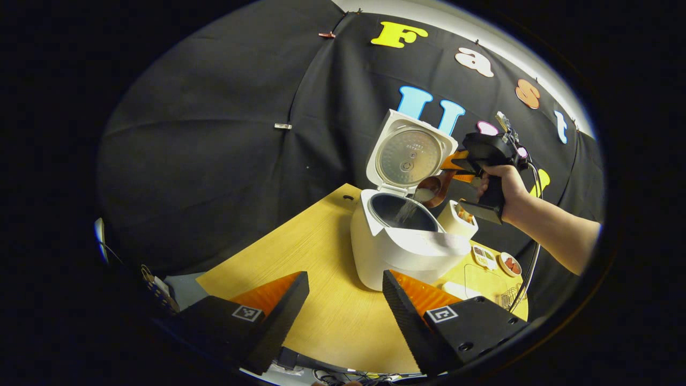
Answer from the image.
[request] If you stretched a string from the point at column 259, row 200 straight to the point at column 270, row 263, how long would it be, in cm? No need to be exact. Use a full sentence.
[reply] Measured in 3D, the distance from the point at column 259, row 200 to the point at column 270, row 263 is 63 centimetres.
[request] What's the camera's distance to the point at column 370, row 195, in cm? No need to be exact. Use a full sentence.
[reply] The distance between the lens and the point at column 370, row 195 is 47 centimetres.
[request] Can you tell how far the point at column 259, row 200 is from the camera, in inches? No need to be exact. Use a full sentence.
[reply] From the viewpoint of this photo, the point at column 259, row 200 is 34 inches away.
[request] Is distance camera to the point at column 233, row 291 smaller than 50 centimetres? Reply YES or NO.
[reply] YES
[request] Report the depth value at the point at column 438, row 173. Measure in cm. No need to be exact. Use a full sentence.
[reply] Along the camera's viewing axis, the point at column 438, row 173 is 49 centimetres out.
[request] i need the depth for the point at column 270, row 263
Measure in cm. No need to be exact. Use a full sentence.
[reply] Relative to the camera, the point at column 270, row 263 sits at a depth of 33 centimetres.
